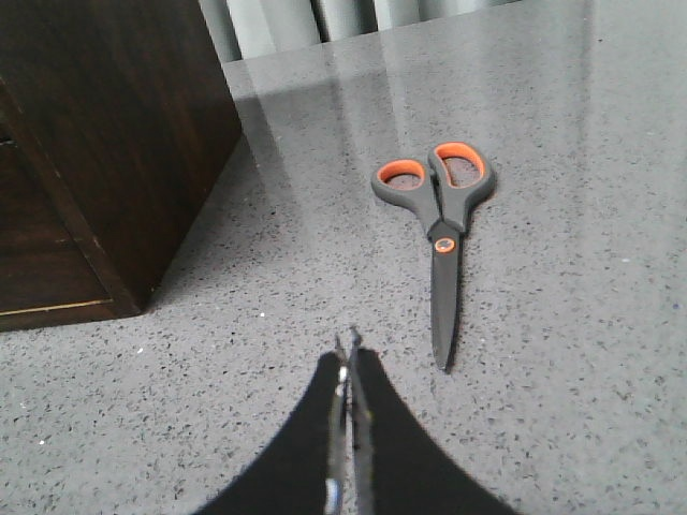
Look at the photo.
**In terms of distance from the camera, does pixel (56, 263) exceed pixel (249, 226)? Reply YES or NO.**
NO

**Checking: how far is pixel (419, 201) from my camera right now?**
The distance from the camera to pixel (419, 201) is 0.322 meters.

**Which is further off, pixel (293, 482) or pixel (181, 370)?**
Between pixel (293, 482) and pixel (181, 370), the object deeper in the scene is pixel (181, 370).

